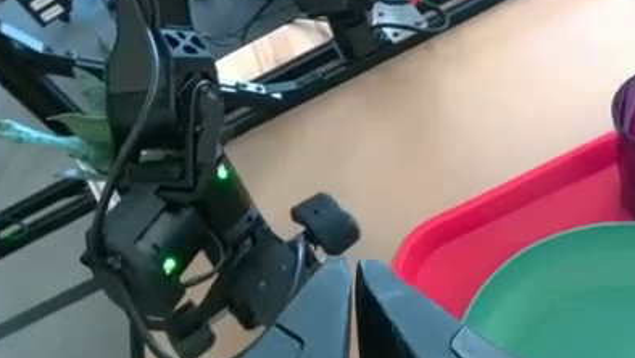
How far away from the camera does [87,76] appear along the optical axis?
50.5 cm

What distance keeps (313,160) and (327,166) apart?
0.025 meters

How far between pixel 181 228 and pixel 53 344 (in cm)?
181.6

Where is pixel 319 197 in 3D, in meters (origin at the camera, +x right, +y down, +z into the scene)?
(0.002, 0.017, 0.485)

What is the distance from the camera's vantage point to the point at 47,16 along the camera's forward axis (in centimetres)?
171.0

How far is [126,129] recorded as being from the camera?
0.369 meters

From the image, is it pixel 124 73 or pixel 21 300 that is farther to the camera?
pixel 21 300

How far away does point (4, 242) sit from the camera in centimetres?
76.1

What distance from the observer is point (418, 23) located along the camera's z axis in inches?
27.01

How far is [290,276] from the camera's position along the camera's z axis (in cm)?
41.1

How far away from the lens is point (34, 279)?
2.126 meters

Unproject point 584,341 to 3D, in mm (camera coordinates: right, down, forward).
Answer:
(204, 124, 397)

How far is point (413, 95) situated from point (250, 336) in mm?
345

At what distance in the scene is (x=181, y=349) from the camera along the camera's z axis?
16.33 inches

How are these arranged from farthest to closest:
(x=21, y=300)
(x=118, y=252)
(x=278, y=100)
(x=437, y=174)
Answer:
(x=21, y=300) > (x=278, y=100) > (x=437, y=174) > (x=118, y=252)

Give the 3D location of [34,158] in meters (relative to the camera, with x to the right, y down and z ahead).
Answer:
(-1.421, -0.100, 2.604)

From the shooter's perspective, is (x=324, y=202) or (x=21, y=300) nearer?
(x=324, y=202)

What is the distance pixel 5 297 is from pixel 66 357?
21.40 inches

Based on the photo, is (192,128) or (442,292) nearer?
(192,128)

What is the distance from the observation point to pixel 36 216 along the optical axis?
784 mm

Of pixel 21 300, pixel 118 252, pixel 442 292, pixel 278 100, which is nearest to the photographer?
pixel 118 252

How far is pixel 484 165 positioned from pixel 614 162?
0.392 ft

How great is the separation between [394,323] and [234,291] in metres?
0.358
